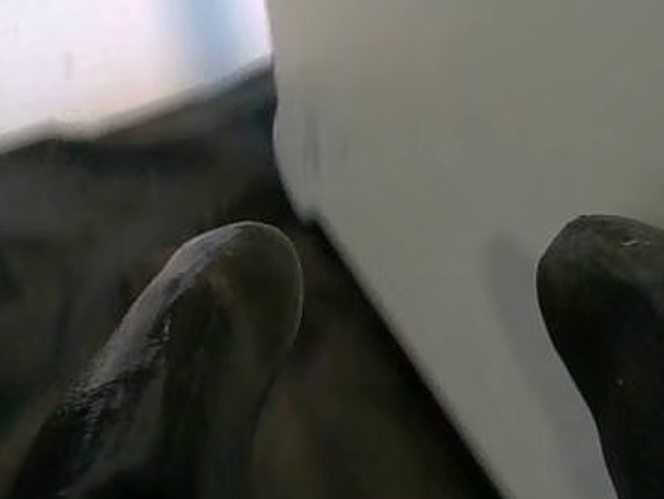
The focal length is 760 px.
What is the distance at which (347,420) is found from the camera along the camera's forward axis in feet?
0.924

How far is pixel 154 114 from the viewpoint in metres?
0.453

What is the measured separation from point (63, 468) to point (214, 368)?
0.015 metres

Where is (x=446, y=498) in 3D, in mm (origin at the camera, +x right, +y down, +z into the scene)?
(38, 83, 252)

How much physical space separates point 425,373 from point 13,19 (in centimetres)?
29.3

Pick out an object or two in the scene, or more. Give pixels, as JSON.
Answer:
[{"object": "smooth white painted table panel", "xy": [614, 23]}]

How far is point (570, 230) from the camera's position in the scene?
9.4 cm

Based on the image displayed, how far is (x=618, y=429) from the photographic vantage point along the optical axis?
78mm

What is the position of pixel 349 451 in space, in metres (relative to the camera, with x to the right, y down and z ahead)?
(0.006, 0.072, 0.272)

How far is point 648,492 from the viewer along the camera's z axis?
7.2cm

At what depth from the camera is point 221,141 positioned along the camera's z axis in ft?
1.417

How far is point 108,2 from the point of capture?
415mm

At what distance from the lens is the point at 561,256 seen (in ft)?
0.307

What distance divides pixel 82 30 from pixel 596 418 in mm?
399

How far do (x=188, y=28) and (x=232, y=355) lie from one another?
390 mm
